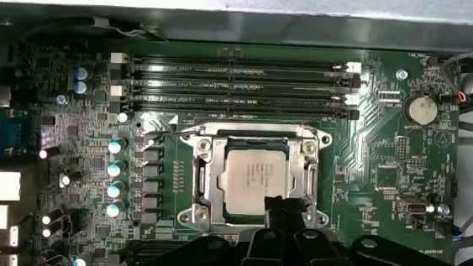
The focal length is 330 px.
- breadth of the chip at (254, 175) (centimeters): 4.4
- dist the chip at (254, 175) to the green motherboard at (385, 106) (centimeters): 10.1
